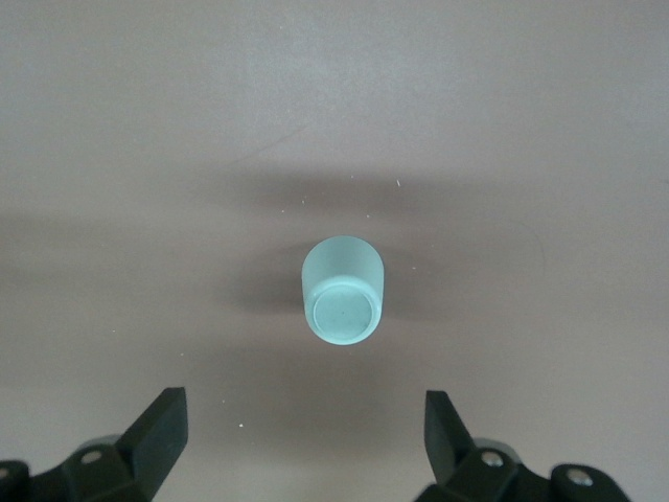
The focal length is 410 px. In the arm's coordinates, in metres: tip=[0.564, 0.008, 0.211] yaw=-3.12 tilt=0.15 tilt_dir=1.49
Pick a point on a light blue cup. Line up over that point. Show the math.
Light blue cup: at (342, 269)
Where the gripper would land: (322, 286)
Error right in the picture ≈ 0.014 m
Error up in the picture ≈ 0.008 m
Picture right, in the arm's axes = (cos(yaw), sin(yaw)) = (cos(-3.12), sin(-3.12)) = (-1.000, -0.022)
Picture up, in the arm's axes = (-sin(yaw), cos(yaw)) = (0.022, -1.000)
Move = error right × picture right + error up × picture up = 0.014 × (-1.000, -0.022) + 0.008 × (0.022, -1.000) = (-0.014, -0.008) m
Goal = tip + move = (0.564, 0.008) + (-0.014, -0.008) = (0.550, 0.000) m
Length of the move = √((-0.014)² + (-0.008)²) = 0.016 m
Lined up already (within 0.02 m)? 0.016 < 0.02, so yes
